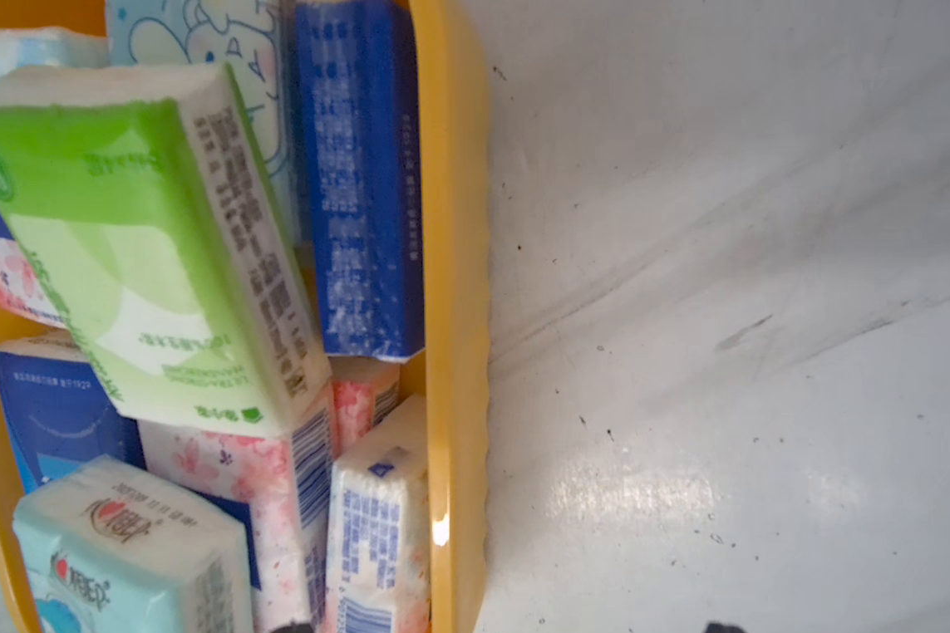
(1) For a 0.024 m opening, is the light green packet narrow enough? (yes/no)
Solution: No
